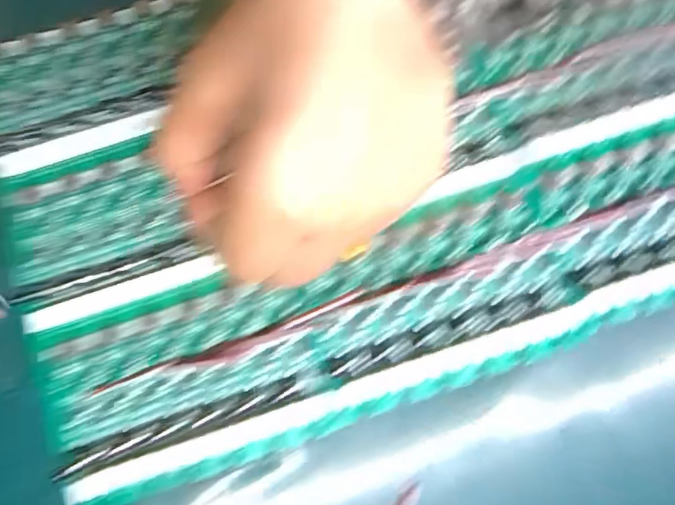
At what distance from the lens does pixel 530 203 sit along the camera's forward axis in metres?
0.22

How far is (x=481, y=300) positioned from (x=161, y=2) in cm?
18.1

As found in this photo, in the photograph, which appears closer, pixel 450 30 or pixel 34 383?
pixel 450 30

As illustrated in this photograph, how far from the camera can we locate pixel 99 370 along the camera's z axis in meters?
0.21

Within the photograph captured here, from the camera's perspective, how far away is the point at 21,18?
0.716ft

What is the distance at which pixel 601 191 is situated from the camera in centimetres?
22.5

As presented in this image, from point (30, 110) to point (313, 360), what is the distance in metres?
0.15

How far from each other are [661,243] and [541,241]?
4.7 centimetres

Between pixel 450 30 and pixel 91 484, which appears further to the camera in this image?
pixel 91 484

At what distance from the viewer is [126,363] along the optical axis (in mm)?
211

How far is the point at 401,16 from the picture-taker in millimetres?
143

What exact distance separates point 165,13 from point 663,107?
0.21m

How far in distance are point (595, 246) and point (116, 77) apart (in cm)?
20.9

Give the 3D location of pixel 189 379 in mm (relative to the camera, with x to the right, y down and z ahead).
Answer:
(-57, 48, 213)

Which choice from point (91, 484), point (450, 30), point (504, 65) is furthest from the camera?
point (504, 65)

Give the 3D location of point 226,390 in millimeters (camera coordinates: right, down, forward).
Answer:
(-43, 52, 213)

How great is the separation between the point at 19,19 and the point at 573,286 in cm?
25.8

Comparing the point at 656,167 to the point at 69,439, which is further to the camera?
the point at 656,167

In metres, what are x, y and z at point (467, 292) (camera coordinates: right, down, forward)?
(0.051, 0.015, 0.220)

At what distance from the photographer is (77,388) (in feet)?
0.68

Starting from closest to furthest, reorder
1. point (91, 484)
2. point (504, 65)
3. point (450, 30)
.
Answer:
point (450, 30), point (91, 484), point (504, 65)

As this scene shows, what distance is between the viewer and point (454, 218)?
219mm

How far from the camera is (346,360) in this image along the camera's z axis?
0.710ft
